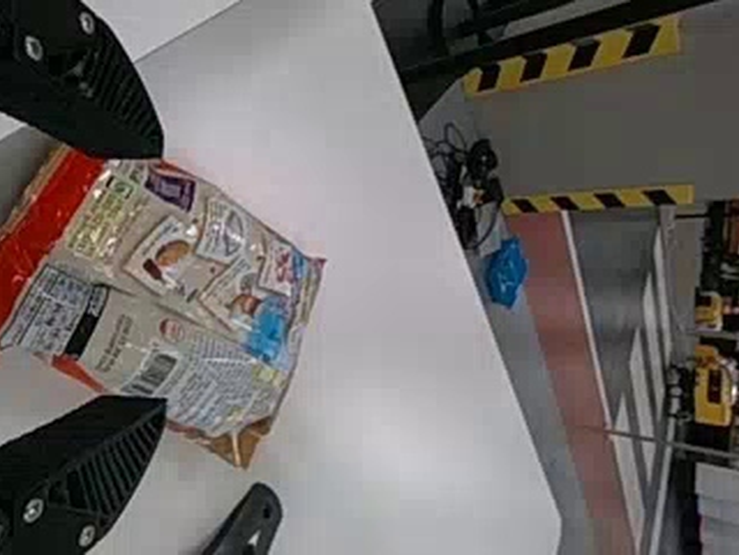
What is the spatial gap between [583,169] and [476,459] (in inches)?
71.11

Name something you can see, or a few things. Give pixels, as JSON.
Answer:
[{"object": "snack bag", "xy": [215, 285]}]

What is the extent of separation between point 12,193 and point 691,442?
10.154 metres

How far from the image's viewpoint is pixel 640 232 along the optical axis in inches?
229.34

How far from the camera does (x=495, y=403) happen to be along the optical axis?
2.495 feet

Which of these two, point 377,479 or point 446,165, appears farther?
point 446,165

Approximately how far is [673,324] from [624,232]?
3.857 metres

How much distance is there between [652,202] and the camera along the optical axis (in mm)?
2142

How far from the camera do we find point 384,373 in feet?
1.748

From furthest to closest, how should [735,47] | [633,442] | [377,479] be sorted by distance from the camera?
[633,442]
[735,47]
[377,479]

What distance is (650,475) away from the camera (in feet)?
21.536

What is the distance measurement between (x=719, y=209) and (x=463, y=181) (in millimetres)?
9040

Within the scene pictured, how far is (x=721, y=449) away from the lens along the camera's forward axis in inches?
326.72

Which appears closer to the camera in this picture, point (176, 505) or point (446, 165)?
point (176, 505)

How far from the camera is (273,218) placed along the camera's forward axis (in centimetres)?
39.5

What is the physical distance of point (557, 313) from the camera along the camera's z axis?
11.136ft

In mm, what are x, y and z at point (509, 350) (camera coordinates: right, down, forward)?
(736, 386, 2710)

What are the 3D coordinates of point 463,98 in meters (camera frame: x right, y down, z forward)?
(0.406, -0.787, 2.218)
